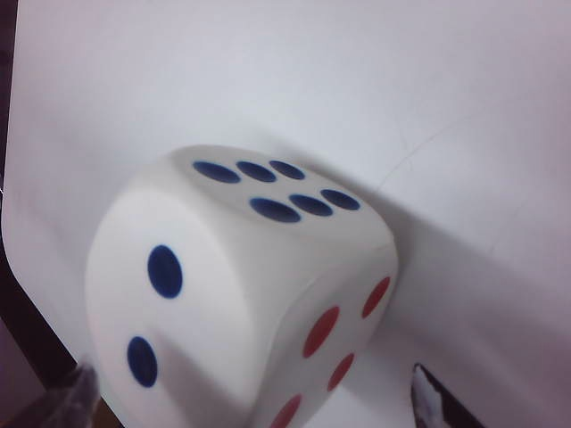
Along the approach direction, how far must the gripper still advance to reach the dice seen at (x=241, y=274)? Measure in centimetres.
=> 1.5 cm
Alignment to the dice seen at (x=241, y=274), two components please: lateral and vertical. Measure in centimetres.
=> Left 0.3 cm; up 1.7 cm
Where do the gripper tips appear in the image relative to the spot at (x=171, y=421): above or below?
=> Above
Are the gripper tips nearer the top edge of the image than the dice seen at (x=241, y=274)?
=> No
